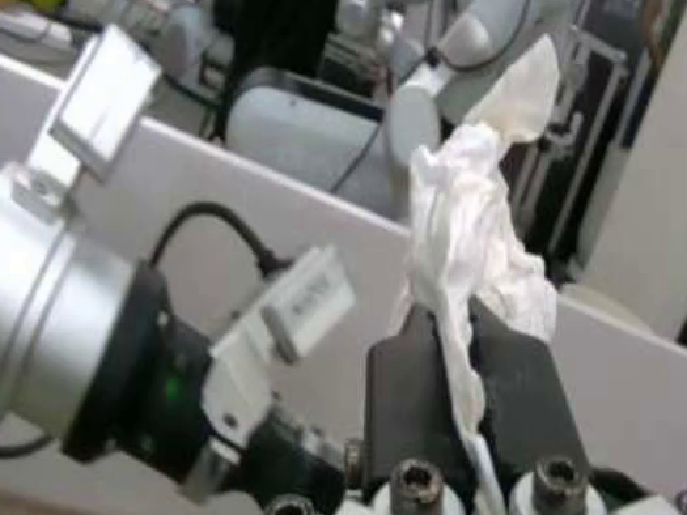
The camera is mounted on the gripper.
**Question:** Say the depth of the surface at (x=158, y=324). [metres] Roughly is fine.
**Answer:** The camera is 0.32 m from the surface at (x=158, y=324).

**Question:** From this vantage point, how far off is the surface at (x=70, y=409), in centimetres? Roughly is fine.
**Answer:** 30 cm from the camera.

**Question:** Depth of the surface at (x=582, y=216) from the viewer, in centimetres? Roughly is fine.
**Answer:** It's roughly 271 cm from the lens.

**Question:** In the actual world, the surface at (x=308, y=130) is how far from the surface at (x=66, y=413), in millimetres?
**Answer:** About 919 mm.

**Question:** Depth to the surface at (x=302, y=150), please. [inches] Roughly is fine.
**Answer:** Looks like 47 in.

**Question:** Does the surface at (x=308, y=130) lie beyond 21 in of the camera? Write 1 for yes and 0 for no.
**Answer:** 1

